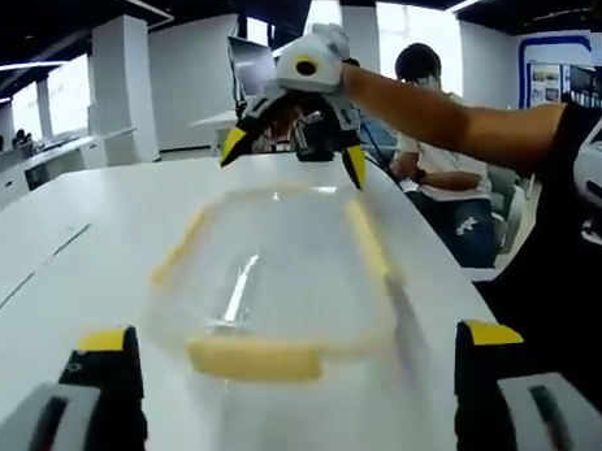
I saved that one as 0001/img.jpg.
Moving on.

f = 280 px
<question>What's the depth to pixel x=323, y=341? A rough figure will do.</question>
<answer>~20 cm</answer>
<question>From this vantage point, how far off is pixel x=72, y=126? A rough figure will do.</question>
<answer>~359 cm</answer>
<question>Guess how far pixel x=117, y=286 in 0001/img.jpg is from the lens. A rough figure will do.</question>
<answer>~26 cm</answer>
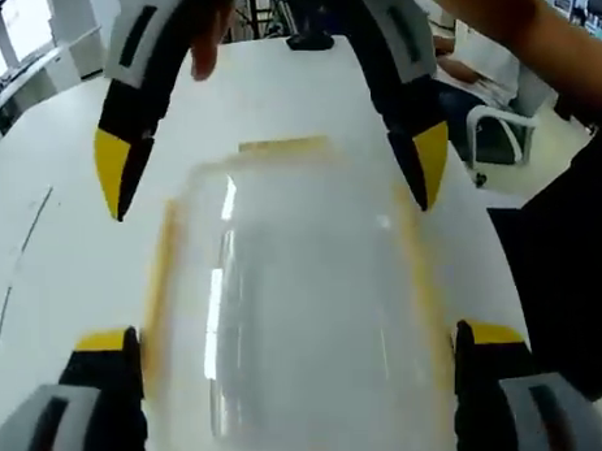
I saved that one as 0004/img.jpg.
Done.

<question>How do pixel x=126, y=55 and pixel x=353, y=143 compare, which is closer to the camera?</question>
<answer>pixel x=126, y=55</answer>
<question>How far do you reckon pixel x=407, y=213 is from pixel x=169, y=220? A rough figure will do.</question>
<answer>~22 cm</answer>
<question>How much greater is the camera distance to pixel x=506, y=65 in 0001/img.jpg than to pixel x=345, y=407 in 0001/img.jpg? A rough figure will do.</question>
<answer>~341 cm</answer>
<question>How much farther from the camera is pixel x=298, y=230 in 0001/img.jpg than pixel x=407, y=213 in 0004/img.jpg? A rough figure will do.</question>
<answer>13 cm</answer>
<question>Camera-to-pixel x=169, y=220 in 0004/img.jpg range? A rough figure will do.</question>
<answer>~24 cm</answer>
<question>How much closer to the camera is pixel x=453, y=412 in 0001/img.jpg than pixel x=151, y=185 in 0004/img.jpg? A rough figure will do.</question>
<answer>14 cm</answer>
